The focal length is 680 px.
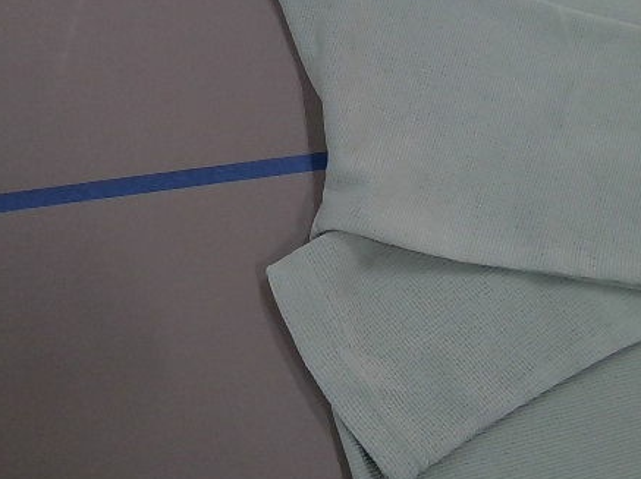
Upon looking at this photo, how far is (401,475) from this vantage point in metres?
0.32

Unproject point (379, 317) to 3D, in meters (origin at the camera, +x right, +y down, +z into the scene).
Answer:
(0.030, 0.039, 0.347)

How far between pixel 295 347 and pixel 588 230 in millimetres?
168

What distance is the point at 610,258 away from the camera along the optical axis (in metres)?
0.36

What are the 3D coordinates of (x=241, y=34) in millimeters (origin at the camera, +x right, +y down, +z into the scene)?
(-45, -117, 383)

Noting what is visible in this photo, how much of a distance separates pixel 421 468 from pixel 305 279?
10.5 centimetres

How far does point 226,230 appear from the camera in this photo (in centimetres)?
35.3

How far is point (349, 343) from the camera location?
1.118ft

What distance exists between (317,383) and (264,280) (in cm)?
5.8

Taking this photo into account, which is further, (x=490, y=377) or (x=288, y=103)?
(x=288, y=103)

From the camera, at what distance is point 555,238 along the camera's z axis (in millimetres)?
362

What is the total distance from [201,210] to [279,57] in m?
0.10

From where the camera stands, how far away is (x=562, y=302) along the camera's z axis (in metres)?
0.35

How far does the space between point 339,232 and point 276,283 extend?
4.3cm

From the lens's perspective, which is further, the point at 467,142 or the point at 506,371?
the point at 467,142

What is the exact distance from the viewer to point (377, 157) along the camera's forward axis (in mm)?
368

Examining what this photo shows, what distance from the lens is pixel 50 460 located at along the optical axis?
1.046 feet

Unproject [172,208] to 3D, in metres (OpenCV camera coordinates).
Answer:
(-0.077, -0.016, 0.353)

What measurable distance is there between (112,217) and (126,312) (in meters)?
0.05

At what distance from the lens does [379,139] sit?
0.37 m

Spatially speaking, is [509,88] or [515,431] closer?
[515,431]
